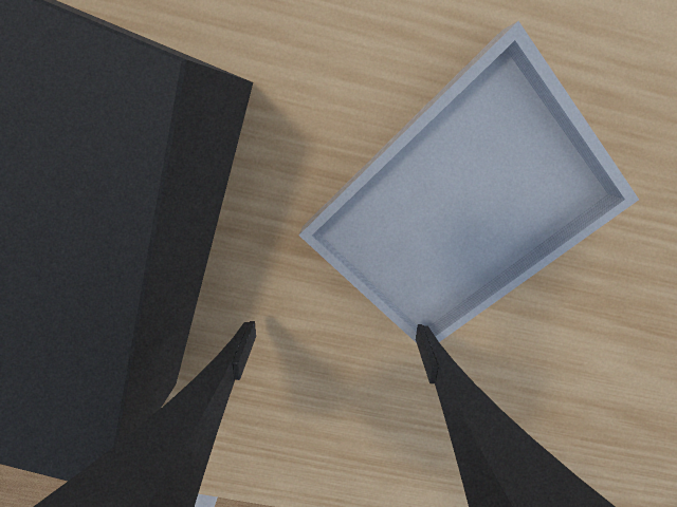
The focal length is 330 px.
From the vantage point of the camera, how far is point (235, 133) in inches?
5.27

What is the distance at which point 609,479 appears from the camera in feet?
0.714

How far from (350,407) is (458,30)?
194 mm

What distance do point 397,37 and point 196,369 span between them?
0.192m

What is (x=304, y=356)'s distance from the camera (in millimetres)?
185

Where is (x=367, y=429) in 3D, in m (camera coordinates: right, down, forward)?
(0.018, 0.108, 0.206)

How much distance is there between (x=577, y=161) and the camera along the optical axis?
0.457 ft

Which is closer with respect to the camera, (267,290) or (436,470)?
(267,290)

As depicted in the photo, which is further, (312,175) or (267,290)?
(267,290)

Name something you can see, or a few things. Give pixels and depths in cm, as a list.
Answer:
- tray [472,193]: 14.5 cm

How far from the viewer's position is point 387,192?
0.146 meters

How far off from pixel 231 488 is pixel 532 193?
0.260 m

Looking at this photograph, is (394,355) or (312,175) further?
(394,355)

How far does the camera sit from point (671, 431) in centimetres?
20.0

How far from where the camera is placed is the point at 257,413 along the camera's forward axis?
0.203 meters

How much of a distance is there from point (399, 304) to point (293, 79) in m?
0.112

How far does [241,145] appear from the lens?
0.469ft

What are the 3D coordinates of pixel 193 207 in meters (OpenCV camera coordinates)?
(-0.051, -0.016, 0.117)
